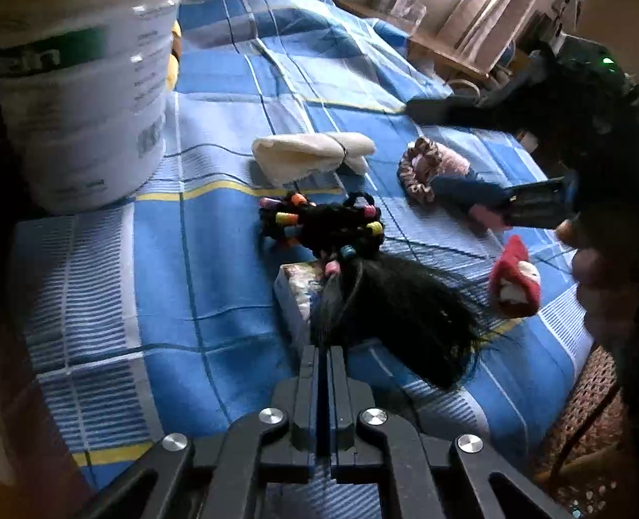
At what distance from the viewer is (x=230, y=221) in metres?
0.20

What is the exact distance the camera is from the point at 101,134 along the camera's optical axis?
13.2 cm

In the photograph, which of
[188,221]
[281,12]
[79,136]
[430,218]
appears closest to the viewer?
[79,136]

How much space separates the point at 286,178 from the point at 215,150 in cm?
6.2

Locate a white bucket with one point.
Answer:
[83, 88]

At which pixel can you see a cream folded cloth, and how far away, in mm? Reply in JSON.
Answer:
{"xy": [309, 156], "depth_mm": 240}

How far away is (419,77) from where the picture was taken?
533 millimetres

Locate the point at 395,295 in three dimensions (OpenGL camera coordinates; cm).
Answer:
(3.6, -1.7, -14.2)

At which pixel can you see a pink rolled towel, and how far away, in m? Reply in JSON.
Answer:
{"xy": [454, 165], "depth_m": 0.287}

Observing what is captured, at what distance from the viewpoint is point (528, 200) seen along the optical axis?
0.19 m

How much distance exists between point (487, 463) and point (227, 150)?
254mm

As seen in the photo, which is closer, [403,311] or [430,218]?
[403,311]

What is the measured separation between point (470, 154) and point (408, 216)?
0.750 feet

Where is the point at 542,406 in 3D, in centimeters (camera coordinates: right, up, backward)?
(18.0, -11.5, -17.8)

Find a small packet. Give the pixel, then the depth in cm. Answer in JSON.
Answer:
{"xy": [295, 294], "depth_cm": 15.3}

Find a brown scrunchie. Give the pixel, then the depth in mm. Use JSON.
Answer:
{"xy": [416, 171], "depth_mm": 293}

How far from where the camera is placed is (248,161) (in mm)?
236

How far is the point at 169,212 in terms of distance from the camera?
18.6 cm

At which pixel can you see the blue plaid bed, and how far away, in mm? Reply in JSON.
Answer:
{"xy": [147, 274], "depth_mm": 153}

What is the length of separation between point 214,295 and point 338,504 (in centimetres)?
12.9

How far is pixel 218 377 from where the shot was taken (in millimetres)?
138

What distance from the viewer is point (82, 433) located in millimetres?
95
